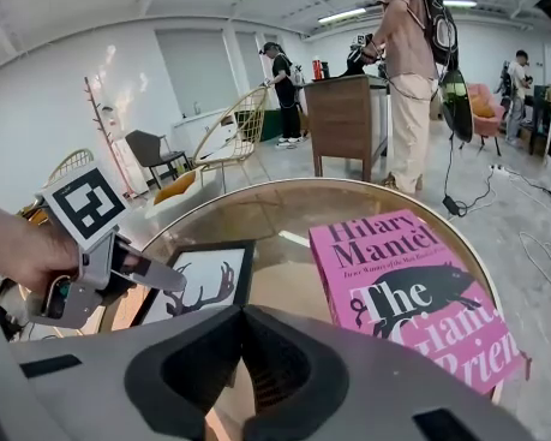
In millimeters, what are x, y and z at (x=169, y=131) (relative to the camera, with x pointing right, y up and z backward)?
(-1686, 1475, -2455)

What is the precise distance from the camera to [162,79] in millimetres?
2097

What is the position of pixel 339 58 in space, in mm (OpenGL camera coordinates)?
(1824, 4118, -3719)

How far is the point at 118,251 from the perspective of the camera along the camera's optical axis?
146 millimetres

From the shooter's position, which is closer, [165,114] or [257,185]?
[257,185]

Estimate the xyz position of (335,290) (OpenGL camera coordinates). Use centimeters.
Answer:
(6.0, -6.8, -17.3)

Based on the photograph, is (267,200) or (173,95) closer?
(267,200)

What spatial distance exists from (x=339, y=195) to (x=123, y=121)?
3.073 meters

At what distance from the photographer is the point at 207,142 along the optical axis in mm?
2617

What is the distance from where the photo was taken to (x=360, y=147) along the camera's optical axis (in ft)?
3.843

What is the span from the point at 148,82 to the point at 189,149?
1.315 metres

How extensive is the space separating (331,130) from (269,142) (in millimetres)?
2233

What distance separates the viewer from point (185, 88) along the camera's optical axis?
2.461m

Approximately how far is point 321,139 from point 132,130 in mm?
2653

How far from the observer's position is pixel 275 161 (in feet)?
7.036

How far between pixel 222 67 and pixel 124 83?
6.479 feet

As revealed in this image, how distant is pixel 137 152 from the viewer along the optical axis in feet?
4.923

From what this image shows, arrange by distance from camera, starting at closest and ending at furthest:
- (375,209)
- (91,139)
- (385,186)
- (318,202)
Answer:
(375,209)
(318,202)
(385,186)
(91,139)

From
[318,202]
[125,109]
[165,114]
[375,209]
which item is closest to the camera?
[375,209]

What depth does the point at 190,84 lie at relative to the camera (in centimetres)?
249.9

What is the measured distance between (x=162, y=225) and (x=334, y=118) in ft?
4.286

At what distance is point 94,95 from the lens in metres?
1.425

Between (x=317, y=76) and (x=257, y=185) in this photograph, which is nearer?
(x=257, y=185)
